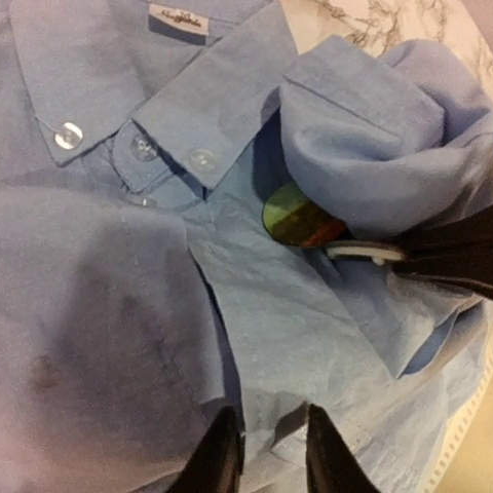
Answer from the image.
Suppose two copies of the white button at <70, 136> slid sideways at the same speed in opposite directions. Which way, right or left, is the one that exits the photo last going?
Right
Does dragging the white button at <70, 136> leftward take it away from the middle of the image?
Yes
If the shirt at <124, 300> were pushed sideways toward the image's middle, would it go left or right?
Right
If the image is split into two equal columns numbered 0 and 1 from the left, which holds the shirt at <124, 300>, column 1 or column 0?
Column 0
